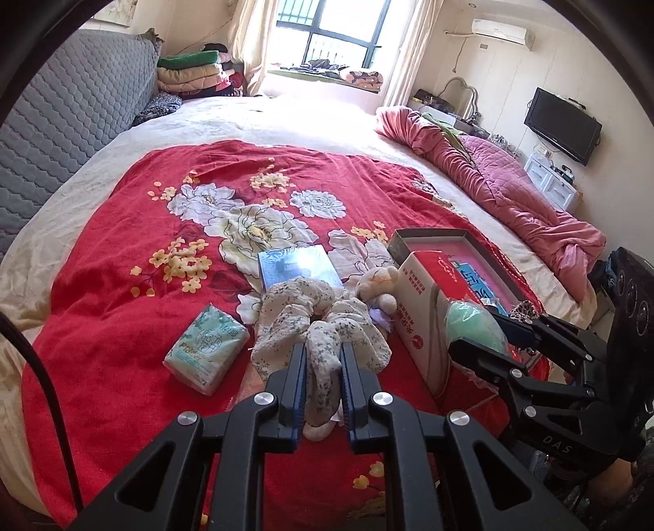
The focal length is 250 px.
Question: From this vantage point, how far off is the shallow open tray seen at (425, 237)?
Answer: Around 44.0 centimeters.

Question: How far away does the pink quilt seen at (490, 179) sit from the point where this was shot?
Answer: Around 76.7 centimeters.

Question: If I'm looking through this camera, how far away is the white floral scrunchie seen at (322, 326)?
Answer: Around 12.1 centimeters.

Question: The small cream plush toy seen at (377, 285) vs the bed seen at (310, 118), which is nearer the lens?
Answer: The small cream plush toy.

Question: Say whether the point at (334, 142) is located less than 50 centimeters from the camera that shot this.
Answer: No.

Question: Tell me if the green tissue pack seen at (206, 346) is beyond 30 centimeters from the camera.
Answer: No.

